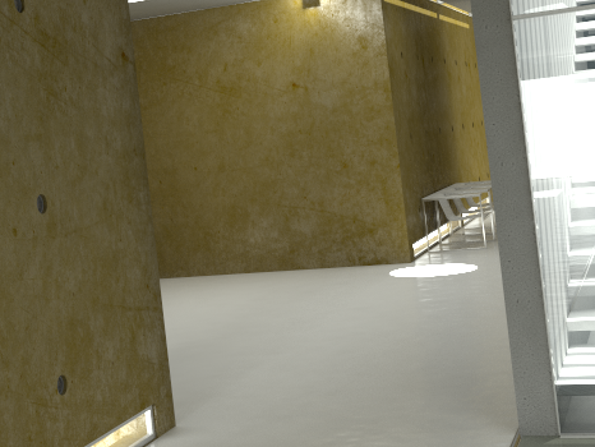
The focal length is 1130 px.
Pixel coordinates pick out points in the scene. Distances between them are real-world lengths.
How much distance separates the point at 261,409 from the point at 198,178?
728 cm

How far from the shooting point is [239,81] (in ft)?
45.1

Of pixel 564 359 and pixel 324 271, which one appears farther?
pixel 324 271

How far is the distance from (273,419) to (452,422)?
1063 millimetres

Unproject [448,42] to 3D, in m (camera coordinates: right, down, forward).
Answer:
(2.29, -2.75, 17.32)

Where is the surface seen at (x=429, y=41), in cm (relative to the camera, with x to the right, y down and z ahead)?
(183, -253, 1583)

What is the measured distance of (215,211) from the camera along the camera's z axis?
46.1 feet

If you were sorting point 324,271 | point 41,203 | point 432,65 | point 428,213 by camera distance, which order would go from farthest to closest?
point 432,65, point 428,213, point 324,271, point 41,203

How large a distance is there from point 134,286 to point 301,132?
737cm

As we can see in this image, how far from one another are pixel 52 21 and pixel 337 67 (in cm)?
788

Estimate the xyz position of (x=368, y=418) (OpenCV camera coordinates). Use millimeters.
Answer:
(395, 1100, 6604)

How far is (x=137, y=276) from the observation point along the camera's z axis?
648 centimetres

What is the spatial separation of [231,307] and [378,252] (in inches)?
107

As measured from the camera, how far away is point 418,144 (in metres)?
14.4

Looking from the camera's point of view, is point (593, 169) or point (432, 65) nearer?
point (593, 169)

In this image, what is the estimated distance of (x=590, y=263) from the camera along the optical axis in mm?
5789

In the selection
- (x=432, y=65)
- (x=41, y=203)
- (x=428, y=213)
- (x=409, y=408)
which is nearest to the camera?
(x=41, y=203)

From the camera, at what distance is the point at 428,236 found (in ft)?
48.2

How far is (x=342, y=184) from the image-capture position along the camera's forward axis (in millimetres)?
13521

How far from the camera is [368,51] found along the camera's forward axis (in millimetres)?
13253

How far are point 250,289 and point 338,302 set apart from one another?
1.78 metres

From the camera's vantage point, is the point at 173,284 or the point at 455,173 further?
the point at 455,173

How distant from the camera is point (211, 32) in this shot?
1379 centimetres
